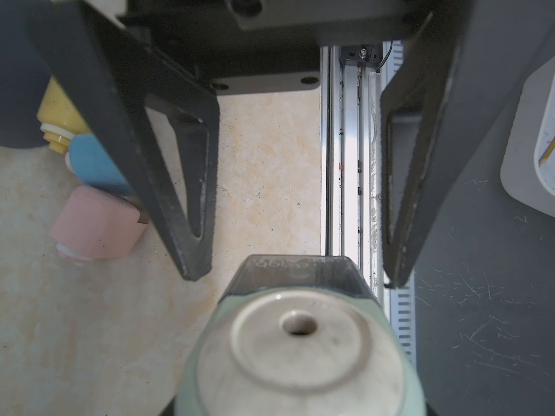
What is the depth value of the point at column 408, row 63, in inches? 3.0
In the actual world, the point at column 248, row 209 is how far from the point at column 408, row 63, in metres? 0.286
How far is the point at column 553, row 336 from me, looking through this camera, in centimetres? 33.3
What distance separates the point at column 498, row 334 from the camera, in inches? 13.0
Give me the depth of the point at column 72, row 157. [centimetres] 26.7
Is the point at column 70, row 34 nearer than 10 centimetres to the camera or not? Yes
